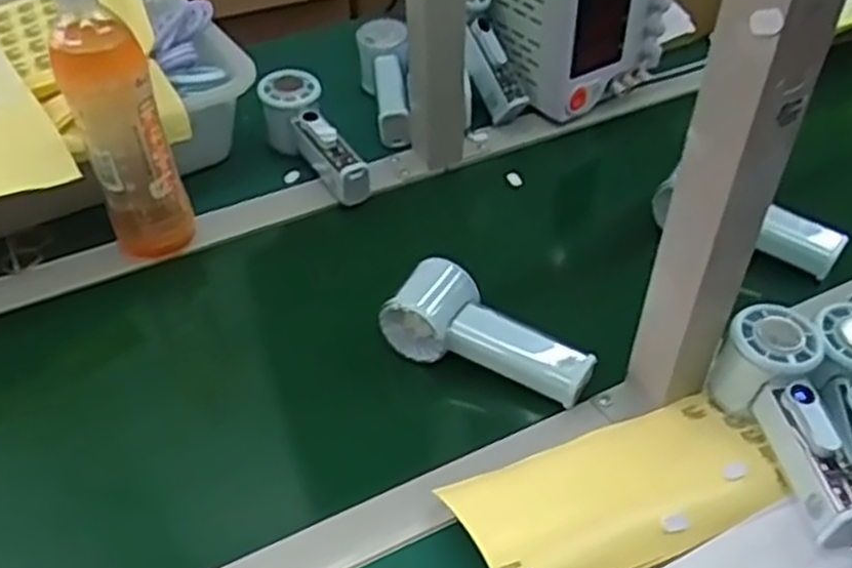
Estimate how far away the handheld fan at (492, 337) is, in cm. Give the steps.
Endpoints: (399, 288), (573, 404)
Actual span ≈ 14.9 cm
Span in the image = √((573 - 399)² + (404 - 288)²) = 209 px
Focal length ≈ 790 px
Depth = focal length · actual span / span in the image = 790 · 14.9 / 209 = 56.3 cm
